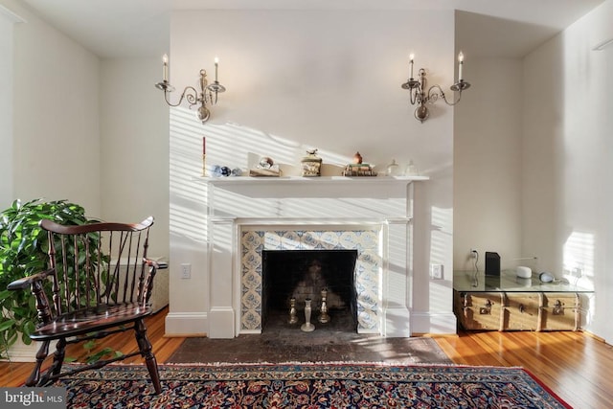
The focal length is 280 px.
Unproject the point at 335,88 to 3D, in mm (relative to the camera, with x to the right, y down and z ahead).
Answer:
(243, -965, 2291)

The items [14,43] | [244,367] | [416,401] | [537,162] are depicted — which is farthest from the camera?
[537,162]

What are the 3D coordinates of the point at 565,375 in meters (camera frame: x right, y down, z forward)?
(1.66, 1.10, 1.76)

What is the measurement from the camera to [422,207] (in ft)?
7.58

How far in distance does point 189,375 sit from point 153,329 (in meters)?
0.87

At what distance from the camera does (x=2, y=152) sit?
2.11 m

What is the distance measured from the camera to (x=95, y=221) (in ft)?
6.48

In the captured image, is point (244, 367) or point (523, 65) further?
point (523, 65)

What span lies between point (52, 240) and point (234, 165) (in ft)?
4.06

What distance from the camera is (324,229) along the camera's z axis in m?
2.30

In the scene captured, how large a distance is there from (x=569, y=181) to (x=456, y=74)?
1413mm

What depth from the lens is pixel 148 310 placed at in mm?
1571

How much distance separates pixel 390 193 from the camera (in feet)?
7.41

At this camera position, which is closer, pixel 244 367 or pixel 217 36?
pixel 244 367

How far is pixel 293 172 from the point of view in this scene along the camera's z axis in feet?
7.57

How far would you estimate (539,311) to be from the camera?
2.32 m

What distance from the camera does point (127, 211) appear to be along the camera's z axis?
2.96m

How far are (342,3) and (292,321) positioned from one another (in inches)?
105

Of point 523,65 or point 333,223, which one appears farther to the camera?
point 523,65

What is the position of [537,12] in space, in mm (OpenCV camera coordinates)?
(1920, -1590, 2283)

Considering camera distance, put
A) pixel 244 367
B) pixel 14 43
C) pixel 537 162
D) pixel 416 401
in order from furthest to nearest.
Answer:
pixel 537 162, pixel 14 43, pixel 244 367, pixel 416 401

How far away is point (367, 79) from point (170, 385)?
258 cm

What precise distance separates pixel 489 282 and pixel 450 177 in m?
1.10
